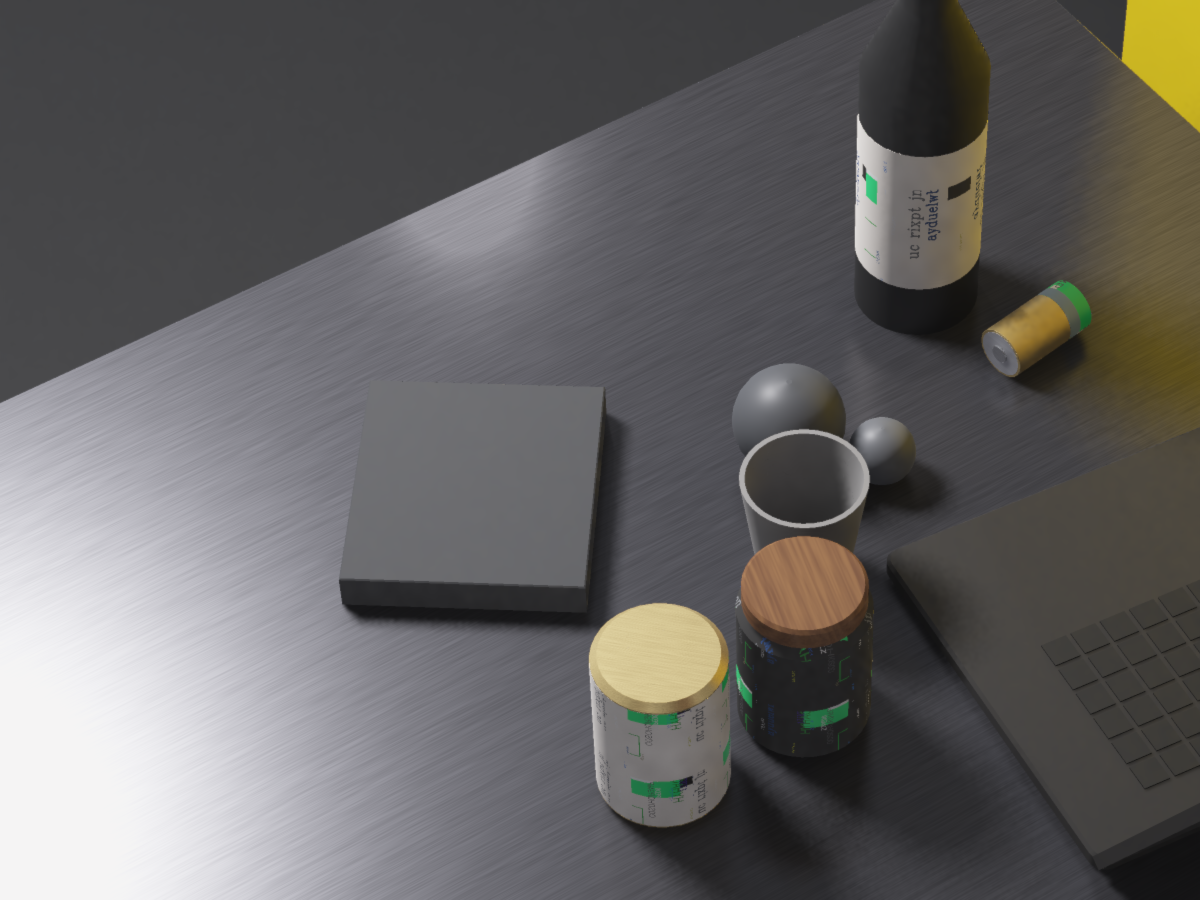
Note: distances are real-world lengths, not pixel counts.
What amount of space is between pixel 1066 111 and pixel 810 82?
16.7cm

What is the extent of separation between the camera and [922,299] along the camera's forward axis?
7.177 ft

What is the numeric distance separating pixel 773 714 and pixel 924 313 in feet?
1.09

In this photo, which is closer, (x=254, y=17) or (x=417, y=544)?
(x=417, y=544)

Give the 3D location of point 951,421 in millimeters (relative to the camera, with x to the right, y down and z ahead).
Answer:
(210, -17, 2163)

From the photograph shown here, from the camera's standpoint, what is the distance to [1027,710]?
2.00 metres

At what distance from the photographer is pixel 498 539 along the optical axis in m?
2.08

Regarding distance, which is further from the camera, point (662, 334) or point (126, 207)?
point (126, 207)

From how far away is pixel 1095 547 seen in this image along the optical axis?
81.85 inches

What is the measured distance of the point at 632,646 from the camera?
6.296ft

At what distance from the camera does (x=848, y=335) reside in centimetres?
221.3

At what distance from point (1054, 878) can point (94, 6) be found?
2181 mm

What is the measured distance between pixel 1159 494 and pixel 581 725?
36.7 cm

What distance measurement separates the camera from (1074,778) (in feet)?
6.47

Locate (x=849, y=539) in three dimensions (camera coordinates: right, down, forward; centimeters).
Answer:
(14.0, 5.0, 203.5)

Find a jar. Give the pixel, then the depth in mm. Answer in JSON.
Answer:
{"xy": [804, 647], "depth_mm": 1928}

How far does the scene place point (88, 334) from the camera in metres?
3.54

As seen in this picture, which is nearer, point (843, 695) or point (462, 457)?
point (843, 695)

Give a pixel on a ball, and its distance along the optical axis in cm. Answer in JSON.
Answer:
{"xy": [885, 449], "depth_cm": 210.3}
